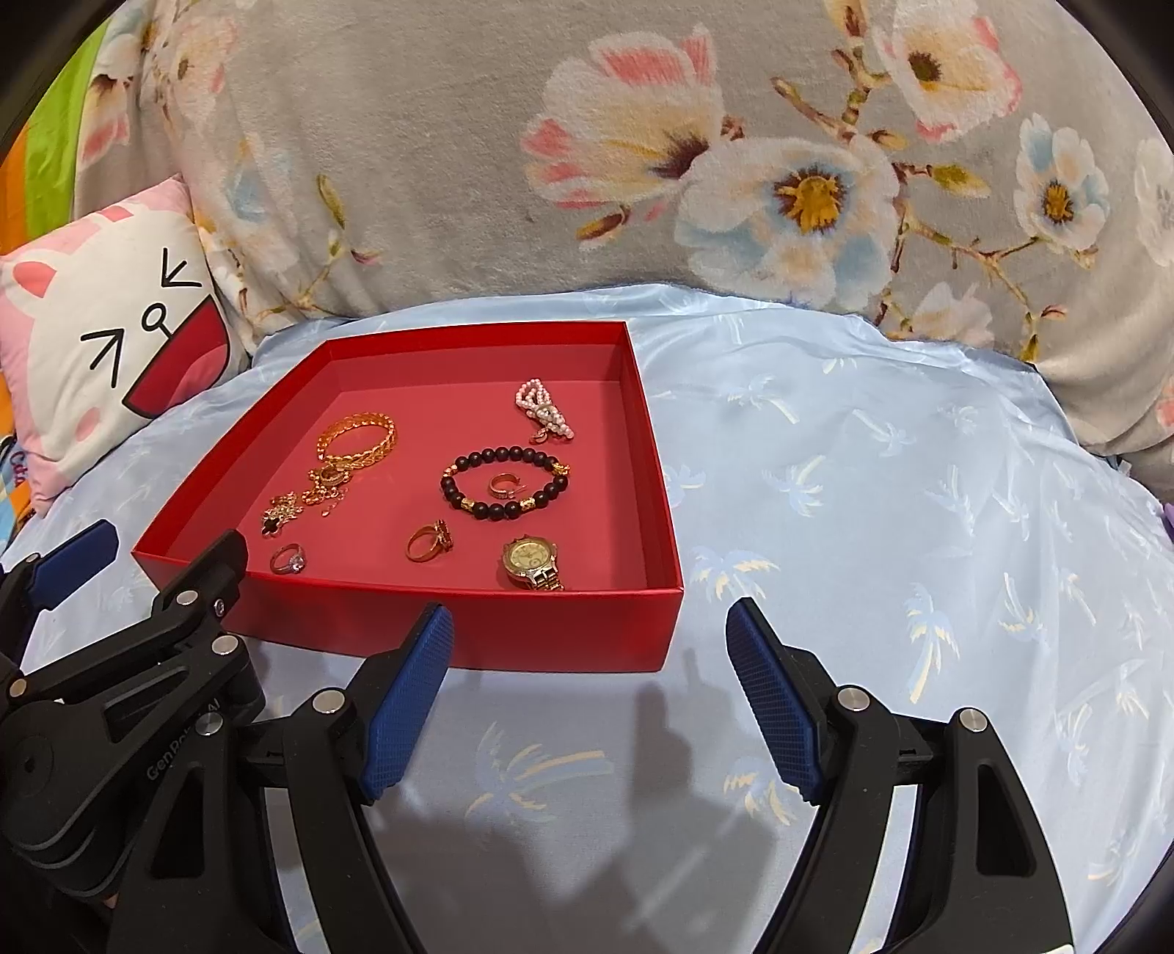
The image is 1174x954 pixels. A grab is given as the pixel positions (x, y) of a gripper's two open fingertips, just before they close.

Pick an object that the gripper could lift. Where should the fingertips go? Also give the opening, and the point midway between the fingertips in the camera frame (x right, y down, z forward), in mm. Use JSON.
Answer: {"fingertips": [[517, 419], [565, 406]], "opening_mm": 35, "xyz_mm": [-32, -54, 296]}

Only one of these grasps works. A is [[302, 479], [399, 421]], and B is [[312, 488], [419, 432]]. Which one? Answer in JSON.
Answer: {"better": "A", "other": "slips"}

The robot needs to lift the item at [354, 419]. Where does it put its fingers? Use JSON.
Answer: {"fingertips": [[305, 465], [409, 425]]}

